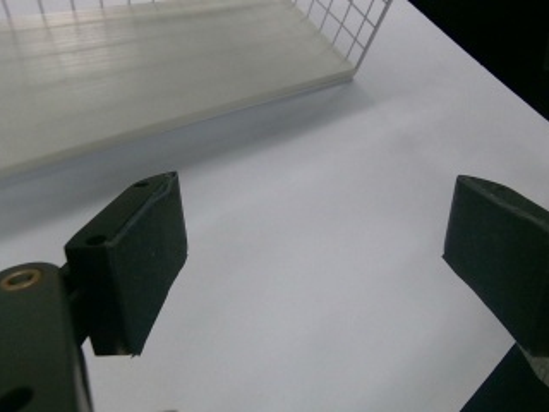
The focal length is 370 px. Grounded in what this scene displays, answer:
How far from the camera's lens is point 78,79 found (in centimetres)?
30.3

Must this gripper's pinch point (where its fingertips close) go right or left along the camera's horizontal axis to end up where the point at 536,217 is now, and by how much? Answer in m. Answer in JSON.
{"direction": "right", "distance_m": 0.039}

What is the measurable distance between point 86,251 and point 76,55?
12.13 inches

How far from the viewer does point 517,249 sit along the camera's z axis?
0.077m

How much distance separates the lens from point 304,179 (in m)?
0.323

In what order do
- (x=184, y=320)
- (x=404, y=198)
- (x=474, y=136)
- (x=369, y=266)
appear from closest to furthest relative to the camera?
(x=184, y=320) → (x=369, y=266) → (x=404, y=198) → (x=474, y=136)

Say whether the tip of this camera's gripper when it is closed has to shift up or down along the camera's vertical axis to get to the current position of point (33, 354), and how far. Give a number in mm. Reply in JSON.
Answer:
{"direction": "down", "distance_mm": 19}

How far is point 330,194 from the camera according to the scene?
0.320 m

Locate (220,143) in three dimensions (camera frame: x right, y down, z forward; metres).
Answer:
(-0.046, -0.054, 0.322)

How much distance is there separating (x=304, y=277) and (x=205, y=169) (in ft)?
0.384

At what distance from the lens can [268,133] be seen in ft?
1.124

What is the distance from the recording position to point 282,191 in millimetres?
310

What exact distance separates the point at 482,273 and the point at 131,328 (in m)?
0.081

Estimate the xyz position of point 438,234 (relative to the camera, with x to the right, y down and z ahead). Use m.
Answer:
(0.147, 0.025, 0.326)

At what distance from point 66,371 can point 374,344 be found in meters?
0.241

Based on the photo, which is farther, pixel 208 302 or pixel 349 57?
pixel 349 57

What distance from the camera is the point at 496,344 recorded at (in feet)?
0.916

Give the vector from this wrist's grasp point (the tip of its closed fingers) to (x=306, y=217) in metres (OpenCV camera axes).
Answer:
(0.011, 0.007, 0.190)

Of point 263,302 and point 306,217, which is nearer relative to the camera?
point 263,302

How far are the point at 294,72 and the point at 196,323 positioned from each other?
26.0 cm

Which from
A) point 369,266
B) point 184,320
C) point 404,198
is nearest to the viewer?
point 184,320

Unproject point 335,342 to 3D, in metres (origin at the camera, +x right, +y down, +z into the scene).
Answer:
(0.042, 0.093, 0.251)

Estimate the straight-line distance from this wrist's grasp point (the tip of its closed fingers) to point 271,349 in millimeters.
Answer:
158

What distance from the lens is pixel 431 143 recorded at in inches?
15.45

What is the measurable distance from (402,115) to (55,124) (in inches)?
12.96

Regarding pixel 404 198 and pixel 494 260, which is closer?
pixel 494 260

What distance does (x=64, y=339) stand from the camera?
0.185 ft
